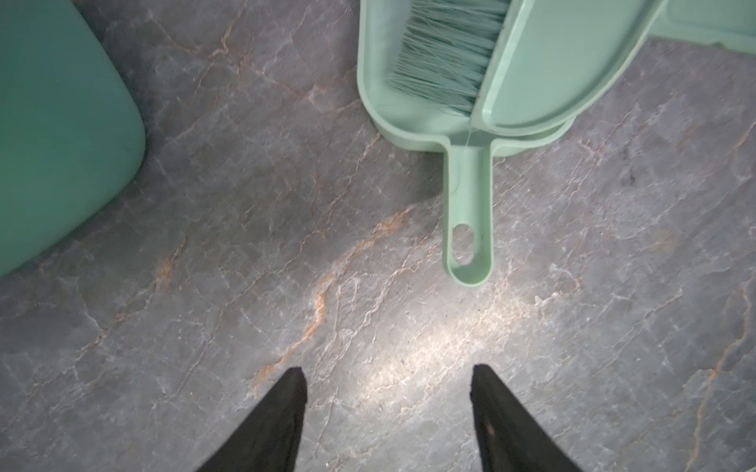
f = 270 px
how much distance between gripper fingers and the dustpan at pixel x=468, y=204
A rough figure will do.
The dustpan at pixel x=468, y=204 is 11 cm away.
